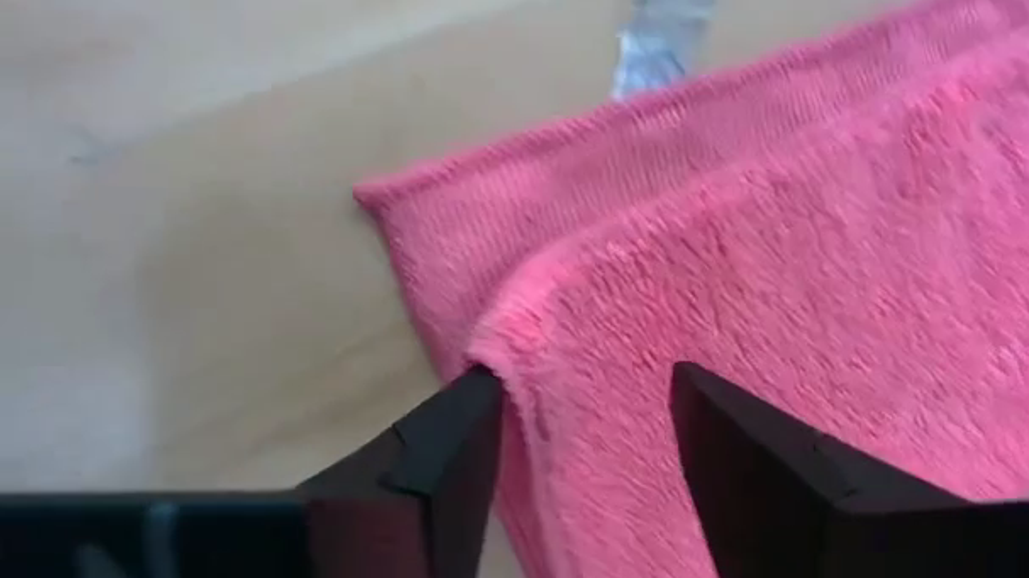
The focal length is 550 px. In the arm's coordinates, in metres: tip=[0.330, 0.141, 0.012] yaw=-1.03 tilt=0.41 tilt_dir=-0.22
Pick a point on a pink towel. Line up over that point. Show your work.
Pink towel: at (800, 222)
Going straight down, the gripper lands at: (569, 372)
Gap right in the image ≈ 0.062 m
Gap up in the image ≈ 0.035 m
Image right, in the arm's axes = (cos(yaw), sin(yaw)) = (cos(-1.03), sin(-1.03)) = (0.515, -0.857)
Image up, in the arm's axes = (-sin(yaw), cos(yaw)) = (0.857, 0.515)
Move = gap right · image right + gap up · image up = 0.062 · (0.515, -0.857) + 0.035 · (0.857, 0.515) = (0.062, -0.035) m
Goal = tip + move = (0.330, 0.141) + (0.062, -0.035) = (0.392, 0.106) m
Length of the move = √(0.062² + (-0.035)²) = 0.071 m
Lined up before moving (within 0.02 m)? 0.071 ≥ 0.02, so no
